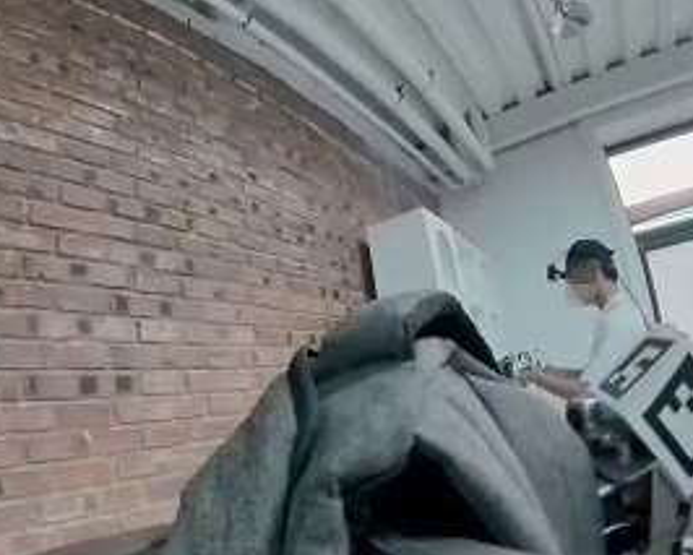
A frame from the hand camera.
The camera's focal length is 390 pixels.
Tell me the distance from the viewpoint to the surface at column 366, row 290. Approximately 166.4cm
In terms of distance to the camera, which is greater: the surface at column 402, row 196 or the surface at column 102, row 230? The surface at column 402, row 196
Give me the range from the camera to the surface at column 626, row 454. Approximately 20.0cm
